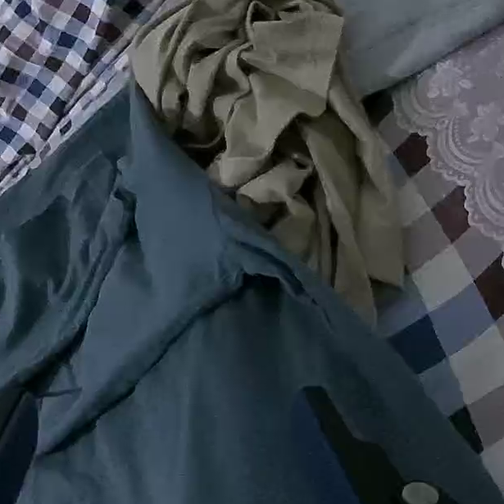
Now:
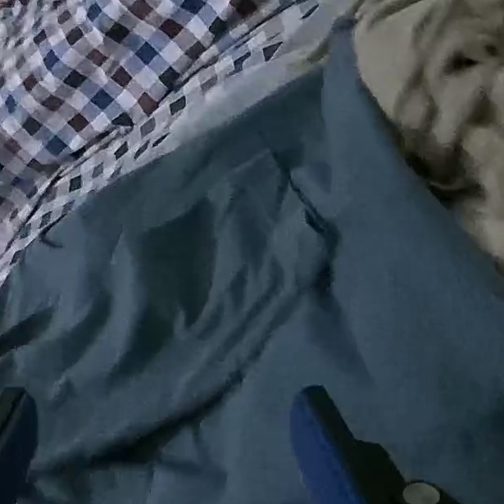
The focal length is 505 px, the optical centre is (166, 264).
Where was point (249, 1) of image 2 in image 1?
[114, 28]
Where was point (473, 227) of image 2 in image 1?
[214, 169]
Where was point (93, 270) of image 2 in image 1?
out of view
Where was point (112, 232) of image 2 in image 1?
out of view
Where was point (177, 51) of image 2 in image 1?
[61, 82]
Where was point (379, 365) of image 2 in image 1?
[154, 279]
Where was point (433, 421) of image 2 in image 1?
[186, 307]
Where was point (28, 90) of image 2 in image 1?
out of view
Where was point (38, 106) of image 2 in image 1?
out of view
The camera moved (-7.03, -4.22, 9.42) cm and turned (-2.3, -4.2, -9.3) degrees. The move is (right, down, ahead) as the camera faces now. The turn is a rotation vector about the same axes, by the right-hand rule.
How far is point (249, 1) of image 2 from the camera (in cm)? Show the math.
Match in image 1: (114, 28)
Lens distortion: too large to triangulate
Depth by eye ≈ 53.7 cm
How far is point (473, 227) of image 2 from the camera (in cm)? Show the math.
Match in image 1: (214, 169)
Lens distortion: too large to triangulate
Depth by eye ≈ 18.3 cm
